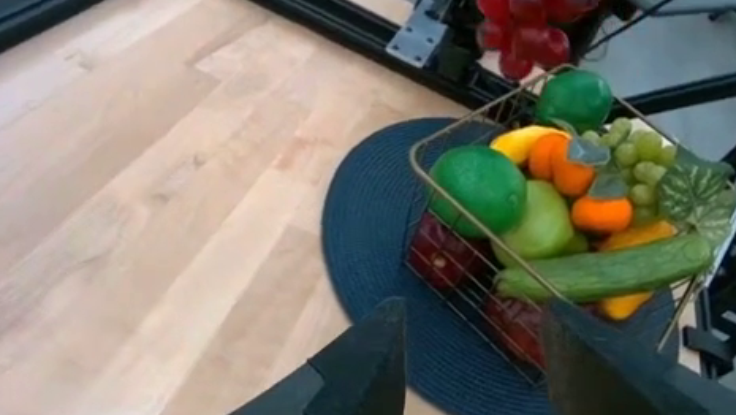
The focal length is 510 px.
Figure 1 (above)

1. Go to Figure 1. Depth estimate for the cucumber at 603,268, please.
35 cm
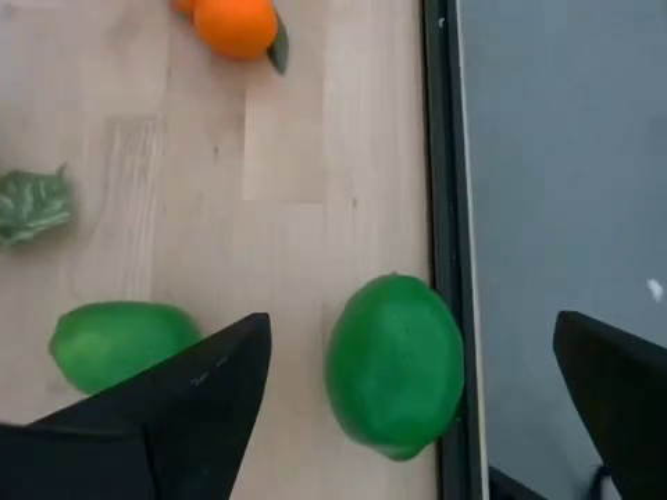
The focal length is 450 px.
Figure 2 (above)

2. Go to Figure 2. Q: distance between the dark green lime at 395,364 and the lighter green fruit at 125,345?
12 cm
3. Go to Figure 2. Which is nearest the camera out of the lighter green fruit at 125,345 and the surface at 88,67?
The lighter green fruit at 125,345
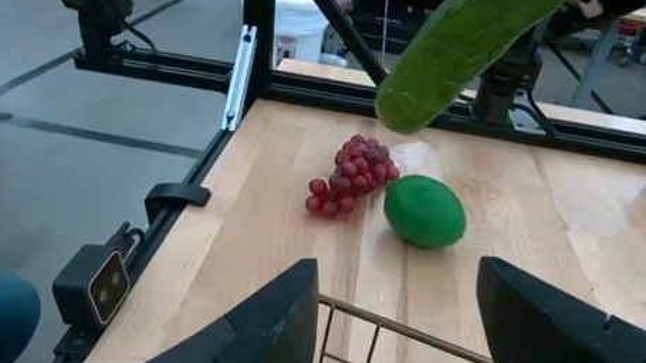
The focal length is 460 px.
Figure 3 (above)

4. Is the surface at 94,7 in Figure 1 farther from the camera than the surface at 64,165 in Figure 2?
Yes
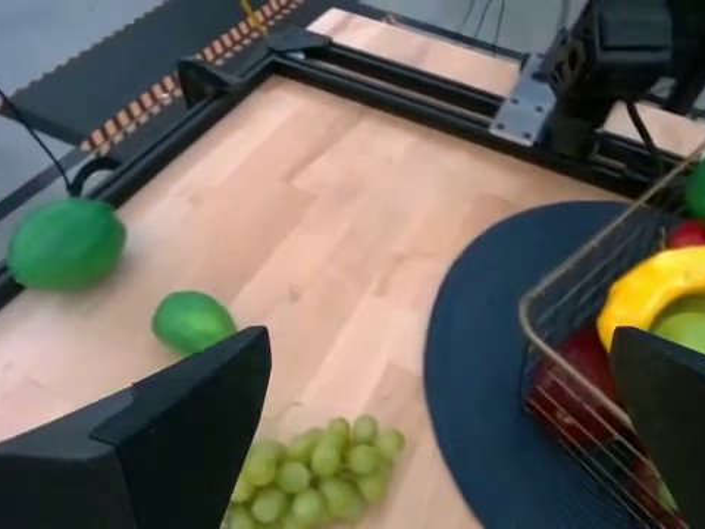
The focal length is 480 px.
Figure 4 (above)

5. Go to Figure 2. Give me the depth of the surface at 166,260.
26 cm
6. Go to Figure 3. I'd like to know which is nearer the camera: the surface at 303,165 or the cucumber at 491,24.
The cucumber at 491,24
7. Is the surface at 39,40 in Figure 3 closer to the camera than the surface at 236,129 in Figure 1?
No
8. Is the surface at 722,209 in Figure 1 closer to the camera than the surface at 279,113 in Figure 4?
Yes
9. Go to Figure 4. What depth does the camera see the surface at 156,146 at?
50 cm
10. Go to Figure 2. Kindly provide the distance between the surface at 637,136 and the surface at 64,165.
126 cm
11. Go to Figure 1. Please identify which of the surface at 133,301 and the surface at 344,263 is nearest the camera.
The surface at 133,301
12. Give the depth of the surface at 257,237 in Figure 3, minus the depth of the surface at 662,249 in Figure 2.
-58 cm
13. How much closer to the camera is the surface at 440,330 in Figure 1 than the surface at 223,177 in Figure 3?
11 cm
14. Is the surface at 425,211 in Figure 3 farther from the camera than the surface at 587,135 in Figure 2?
No
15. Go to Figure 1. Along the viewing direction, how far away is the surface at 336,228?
46 cm
